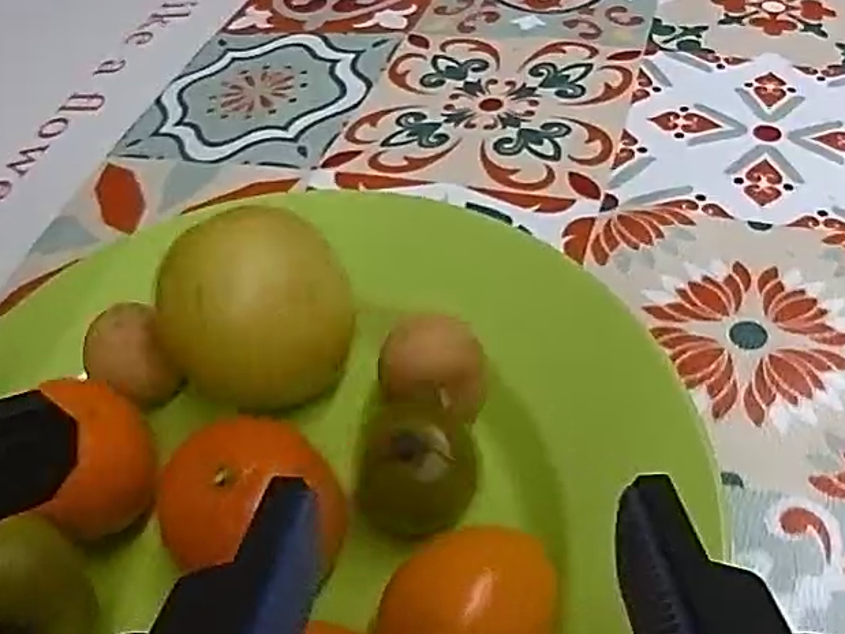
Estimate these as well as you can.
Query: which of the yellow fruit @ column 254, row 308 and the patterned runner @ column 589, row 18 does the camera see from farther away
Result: the patterned runner
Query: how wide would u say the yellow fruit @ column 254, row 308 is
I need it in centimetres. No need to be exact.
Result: 5 cm
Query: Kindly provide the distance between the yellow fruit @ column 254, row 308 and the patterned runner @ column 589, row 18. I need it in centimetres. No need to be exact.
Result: 21 cm
